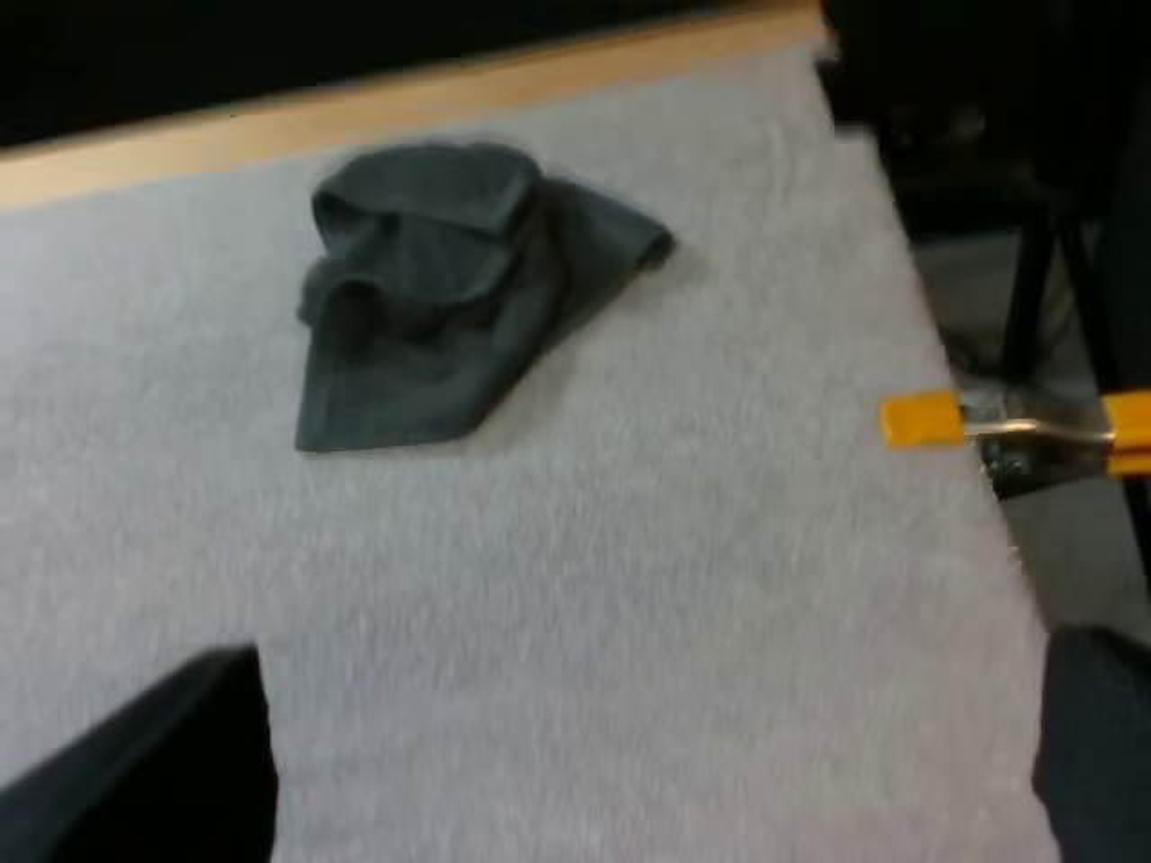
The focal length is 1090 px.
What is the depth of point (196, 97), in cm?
81.9
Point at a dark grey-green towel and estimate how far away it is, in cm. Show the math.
Pixel: (464, 259)
Opposite edges: (303, 295), (608, 300)
Size in pixels = √((608 − 303)² + (300 − 295)²) = 305 px
Physical size ≈ 16.2 cm
Distance from the camera = focal length × physical size / size in pixels = 1090 × 16.2 / 305 = 57.9 cm
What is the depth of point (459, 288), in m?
0.576
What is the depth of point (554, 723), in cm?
44.9
